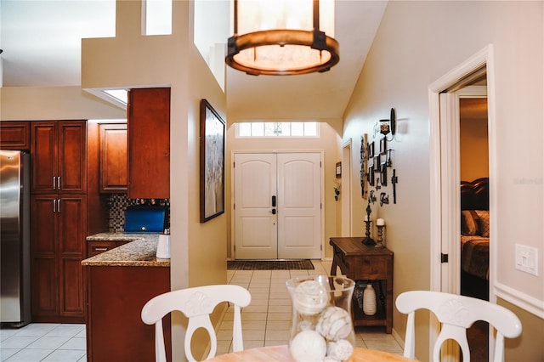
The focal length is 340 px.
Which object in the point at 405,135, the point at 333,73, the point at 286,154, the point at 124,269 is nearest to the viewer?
the point at 124,269

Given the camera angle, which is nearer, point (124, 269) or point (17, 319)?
point (124, 269)

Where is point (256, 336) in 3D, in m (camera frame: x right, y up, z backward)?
(-0.15, -1.45, -3.20)

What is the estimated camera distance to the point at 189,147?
236 centimetres

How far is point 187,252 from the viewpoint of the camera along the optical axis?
229 centimetres

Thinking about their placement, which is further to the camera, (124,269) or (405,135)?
(405,135)

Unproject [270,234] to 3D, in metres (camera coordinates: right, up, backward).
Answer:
(-0.02, -1.01, -6.41)

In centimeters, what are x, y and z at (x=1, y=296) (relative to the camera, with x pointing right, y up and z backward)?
(-266, -114, -336)

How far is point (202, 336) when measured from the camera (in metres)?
2.67

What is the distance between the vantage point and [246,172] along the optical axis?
21.1 feet

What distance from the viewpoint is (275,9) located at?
1019mm

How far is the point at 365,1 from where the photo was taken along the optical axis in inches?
129

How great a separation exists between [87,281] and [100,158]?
5.56 ft

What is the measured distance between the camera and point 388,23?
325 cm

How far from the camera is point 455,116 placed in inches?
91.7

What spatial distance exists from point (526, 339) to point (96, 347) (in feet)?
8.23

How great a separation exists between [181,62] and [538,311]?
234cm

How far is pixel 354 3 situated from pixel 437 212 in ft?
7.20

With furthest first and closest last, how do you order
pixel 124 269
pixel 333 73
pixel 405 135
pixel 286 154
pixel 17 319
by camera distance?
pixel 286 154 → pixel 333 73 → pixel 17 319 → pixel 405 135 → pixel 124 269

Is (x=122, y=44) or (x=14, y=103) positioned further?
(x=14, y=103)

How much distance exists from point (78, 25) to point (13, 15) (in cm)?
54

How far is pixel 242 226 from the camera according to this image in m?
6.40

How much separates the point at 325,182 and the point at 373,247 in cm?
302
